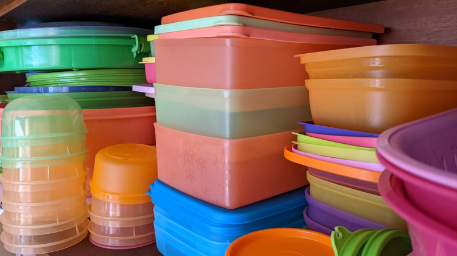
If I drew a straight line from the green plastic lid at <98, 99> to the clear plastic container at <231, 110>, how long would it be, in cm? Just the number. 32.2
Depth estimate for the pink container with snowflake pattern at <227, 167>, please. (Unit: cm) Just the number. 48.0
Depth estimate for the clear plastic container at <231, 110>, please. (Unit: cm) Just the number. 47.1
